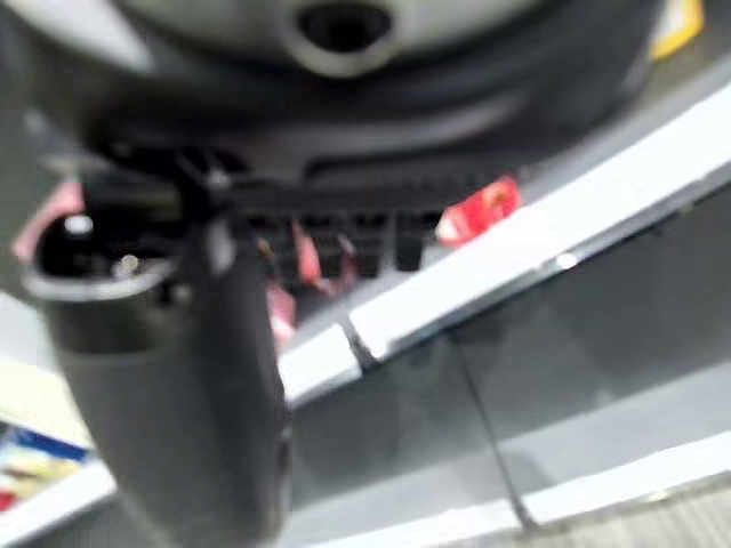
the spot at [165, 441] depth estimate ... 0.064m
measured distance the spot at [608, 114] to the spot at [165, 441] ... 0.091m
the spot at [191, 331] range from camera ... 0.056m
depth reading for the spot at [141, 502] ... 0.073m
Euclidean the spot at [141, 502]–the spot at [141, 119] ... 0.076m
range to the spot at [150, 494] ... 0.072m
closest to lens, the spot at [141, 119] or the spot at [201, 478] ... the spot at [141, 119]
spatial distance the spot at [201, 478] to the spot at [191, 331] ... 0.036m
